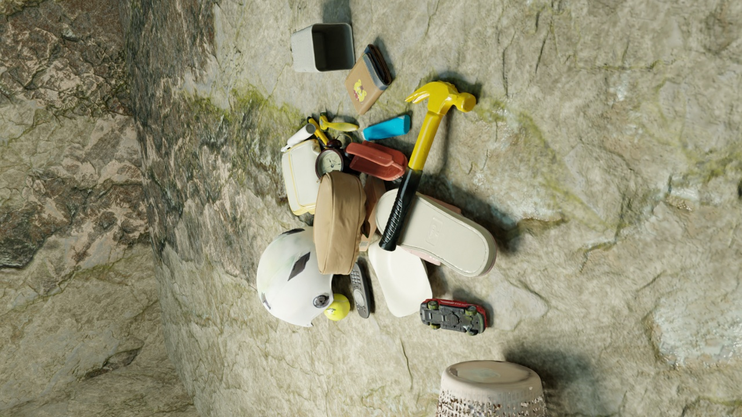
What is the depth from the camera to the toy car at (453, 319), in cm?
93.1
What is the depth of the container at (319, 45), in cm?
107.0
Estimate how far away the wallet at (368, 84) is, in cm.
101.5
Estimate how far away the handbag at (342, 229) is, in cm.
104.9
